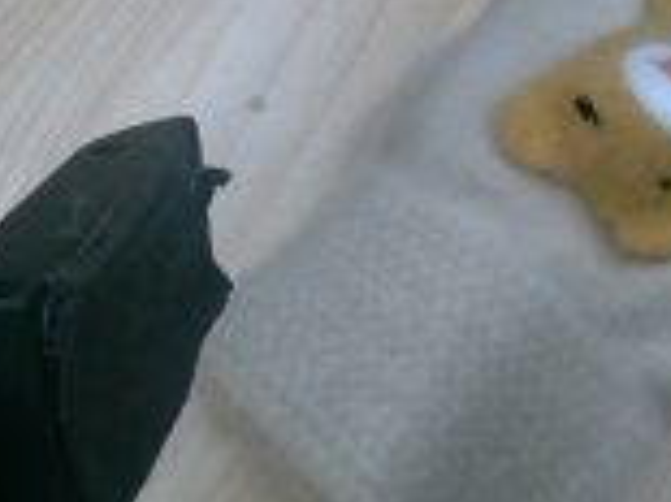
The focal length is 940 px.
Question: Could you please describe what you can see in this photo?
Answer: A soft, light grey fabric item with a tan animal face on it lies on the right, partly out of view. A dark, rough-edged object, which may be part of the gripper, reaches in from the left. Both are seen close up and slightly blurred, above a pale surface with a wood grain.

Question: From the camera, how far is the point @ column 461, row 404? Roughly is fine. Answer in a sentence.
Answer: From the lens, the point @ column 461, row 404 is about 0.15 m away.

Question: I want to know how far pixel column 175, row 231 is from the camera. Roughly is fine. Answer in a sentence.
Answer: The depth at pixel column 175, row 231 is 0.09 m.

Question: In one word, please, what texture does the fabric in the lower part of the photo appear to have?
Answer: Knitted

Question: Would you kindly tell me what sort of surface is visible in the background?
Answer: It is a pale surface that looks like wood, with visible grain lines.

